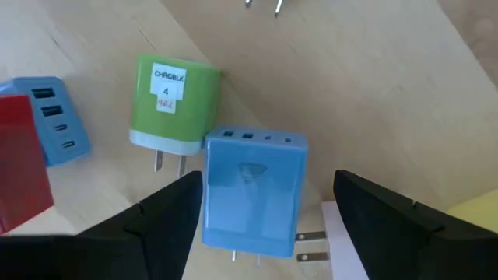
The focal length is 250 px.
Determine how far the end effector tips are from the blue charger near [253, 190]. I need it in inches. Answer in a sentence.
The distance separating the blue charger near [253, 190] from the fingertips is 0.4 inches.
